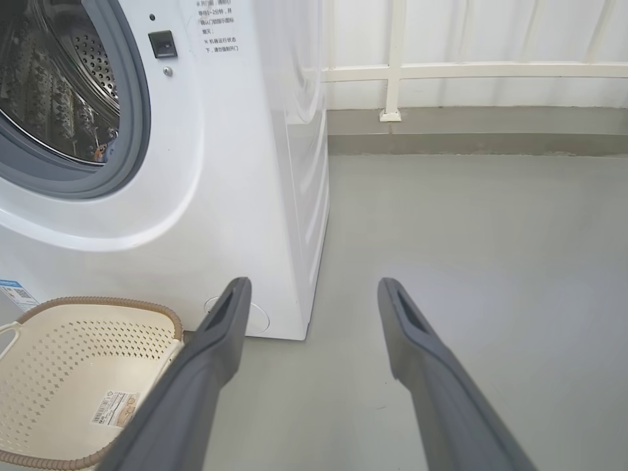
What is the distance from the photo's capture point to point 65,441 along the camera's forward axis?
461 mm

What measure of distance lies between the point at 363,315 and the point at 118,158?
0.467m

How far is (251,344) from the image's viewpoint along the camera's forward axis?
576 mm

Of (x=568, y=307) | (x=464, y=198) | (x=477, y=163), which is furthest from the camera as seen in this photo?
(x=477, y=163)

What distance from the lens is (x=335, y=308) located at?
62.0 cm

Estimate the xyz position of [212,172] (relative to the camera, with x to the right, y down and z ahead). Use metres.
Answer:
(-0.110, -0.069, 0.350)

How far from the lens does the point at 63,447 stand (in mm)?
454

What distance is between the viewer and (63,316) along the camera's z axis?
514 mm

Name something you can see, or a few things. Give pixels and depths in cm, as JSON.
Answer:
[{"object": "label sticker", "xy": [116, 407], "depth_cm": 50.0}]

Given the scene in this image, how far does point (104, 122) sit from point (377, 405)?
698 mm

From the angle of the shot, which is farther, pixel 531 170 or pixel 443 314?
pixel 531 170

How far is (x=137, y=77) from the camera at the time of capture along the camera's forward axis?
311 mm

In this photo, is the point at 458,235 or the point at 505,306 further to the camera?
the point at 458,235

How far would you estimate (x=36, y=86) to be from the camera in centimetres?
56.3

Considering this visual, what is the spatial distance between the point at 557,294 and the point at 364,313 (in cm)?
36.5

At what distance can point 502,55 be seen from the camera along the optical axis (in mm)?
993

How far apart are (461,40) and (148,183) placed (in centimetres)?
102.2

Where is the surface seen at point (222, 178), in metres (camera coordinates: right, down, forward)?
(-0.101, -0.062, 0.354)
